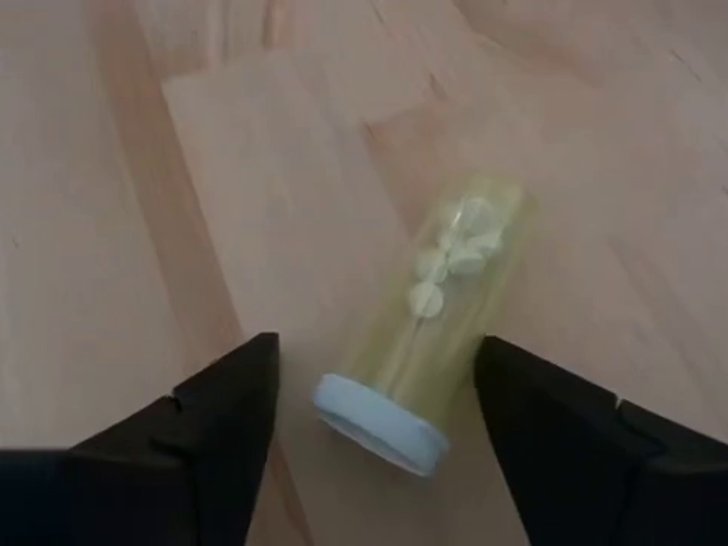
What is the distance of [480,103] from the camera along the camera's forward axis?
14.9cm

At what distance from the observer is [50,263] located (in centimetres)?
12.1

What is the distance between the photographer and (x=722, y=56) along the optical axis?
0.162 metres

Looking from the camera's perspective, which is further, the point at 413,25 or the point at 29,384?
the point at 413,25

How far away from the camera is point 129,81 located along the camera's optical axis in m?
0.143

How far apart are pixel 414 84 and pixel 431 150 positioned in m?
0.024

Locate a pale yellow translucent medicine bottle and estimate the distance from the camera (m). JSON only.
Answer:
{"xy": [437, 328], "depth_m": 0.110}

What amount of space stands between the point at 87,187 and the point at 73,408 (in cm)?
5.9

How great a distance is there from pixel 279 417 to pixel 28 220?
8.5 centimetres

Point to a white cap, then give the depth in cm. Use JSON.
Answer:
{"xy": [381, 422], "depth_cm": 9.5}

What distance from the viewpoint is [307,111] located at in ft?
0.471

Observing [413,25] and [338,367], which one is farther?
[413,25]

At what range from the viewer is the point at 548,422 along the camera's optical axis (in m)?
0.078

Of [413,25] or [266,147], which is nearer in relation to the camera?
[266,147]

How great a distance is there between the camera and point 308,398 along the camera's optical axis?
114 mm

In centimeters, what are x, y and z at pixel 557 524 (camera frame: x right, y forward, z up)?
(3.0, 7.6, -3.9)

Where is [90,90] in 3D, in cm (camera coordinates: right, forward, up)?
(-8.1, 14.1, 5.4)

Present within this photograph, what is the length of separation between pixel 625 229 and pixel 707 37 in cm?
8.2

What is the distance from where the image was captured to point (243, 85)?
0.477ft
